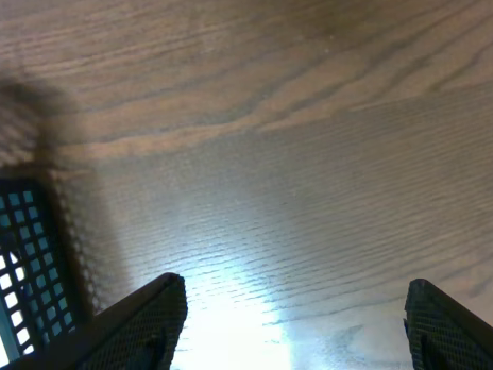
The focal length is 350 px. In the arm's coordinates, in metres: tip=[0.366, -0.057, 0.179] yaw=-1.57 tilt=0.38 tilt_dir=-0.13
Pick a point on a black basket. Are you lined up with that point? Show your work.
Black basket: pixel (4, 214)
Spot straight below the gripper: (282, 207)
Error right in the image: about -0.183 m
Error up in the image: about 0.003 m
Image right, in the arm's axes = (cos(yaw), sin(yaw)) = (cos(-1.57), sin(-1.57)) = (0.001, -1.000)
Image up, in the arm's axes = (-sin(yaw), cos(yaw)) = (1.000, 0.001)
Move = error right * image right + error up * image up = -0.183 * (0.001, -1.000) + 0.003 * (1.000, 0.001) = (0.003, 0.183) m
Goal = tip + move = (0.366, -0.057) + (0.003, 0.183) = (0.369, 0.126) m
Distance to move = sqrt(0.003^2 + 0.183^2) = 0.183 m
Lined up (within 0.02 m)? 0.183 >= 0.02, so no
